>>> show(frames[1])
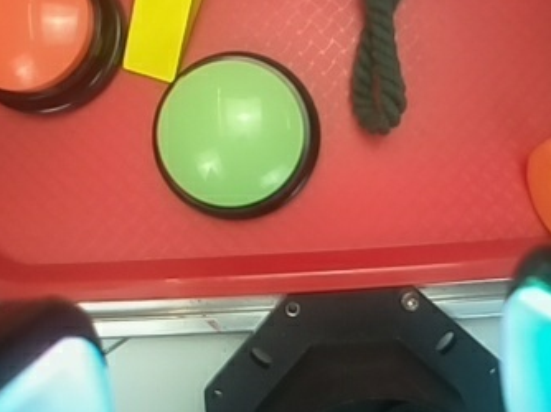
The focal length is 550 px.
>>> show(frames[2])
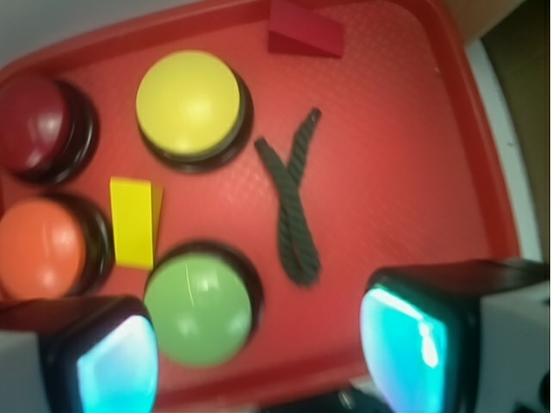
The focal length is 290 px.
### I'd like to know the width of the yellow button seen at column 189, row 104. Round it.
7 cm

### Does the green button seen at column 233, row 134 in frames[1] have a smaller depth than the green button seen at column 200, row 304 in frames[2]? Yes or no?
no

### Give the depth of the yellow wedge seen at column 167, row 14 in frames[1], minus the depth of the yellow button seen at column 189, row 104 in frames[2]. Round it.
10 cm

